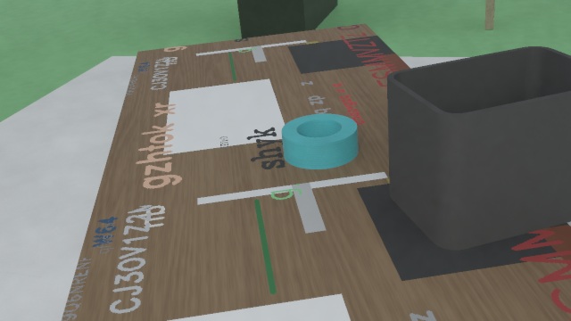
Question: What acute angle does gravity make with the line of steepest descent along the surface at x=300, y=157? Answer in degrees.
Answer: 0

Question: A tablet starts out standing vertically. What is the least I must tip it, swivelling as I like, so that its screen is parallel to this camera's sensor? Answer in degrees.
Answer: 26

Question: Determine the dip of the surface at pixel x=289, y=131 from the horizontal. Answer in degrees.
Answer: 0

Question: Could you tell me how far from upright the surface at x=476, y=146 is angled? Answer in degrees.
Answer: 0

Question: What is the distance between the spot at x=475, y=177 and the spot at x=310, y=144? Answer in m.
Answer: 0.135

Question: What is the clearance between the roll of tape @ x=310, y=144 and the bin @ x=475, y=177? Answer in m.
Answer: 0.048

